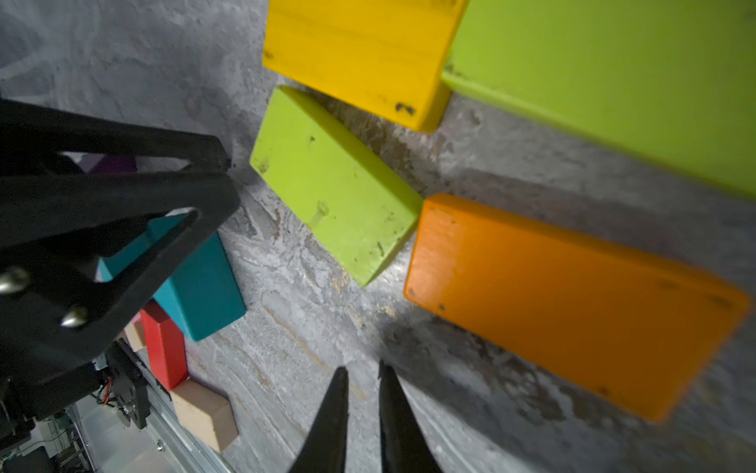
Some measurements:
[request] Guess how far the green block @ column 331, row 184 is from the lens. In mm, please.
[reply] around 80 mm
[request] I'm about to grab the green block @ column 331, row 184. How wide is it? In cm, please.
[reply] around 3.1 cm
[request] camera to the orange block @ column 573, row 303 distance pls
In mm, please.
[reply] around 57 mm
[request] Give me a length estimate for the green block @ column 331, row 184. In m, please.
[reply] around 0.061 m
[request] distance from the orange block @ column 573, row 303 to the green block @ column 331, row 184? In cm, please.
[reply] around 6.6 cm
